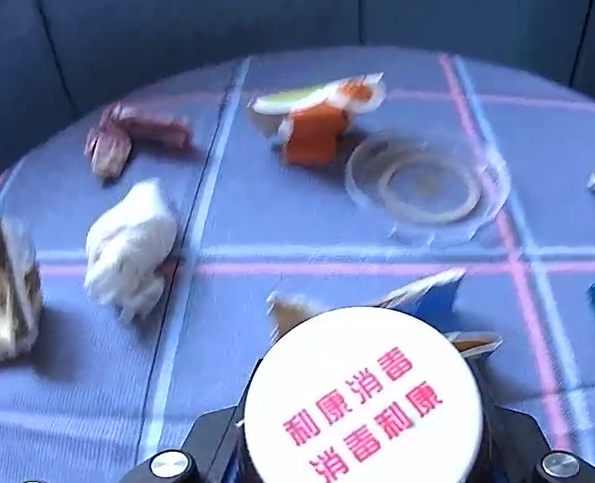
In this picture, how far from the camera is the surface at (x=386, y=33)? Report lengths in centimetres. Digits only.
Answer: 62.7
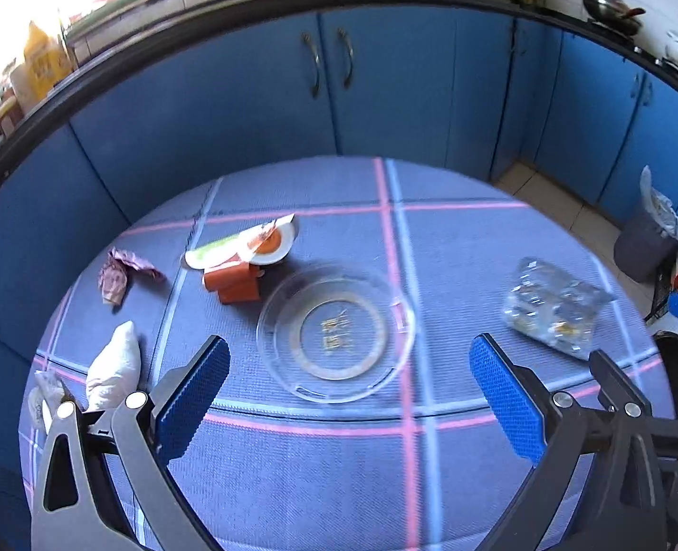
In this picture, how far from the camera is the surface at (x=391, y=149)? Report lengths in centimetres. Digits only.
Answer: 59.9
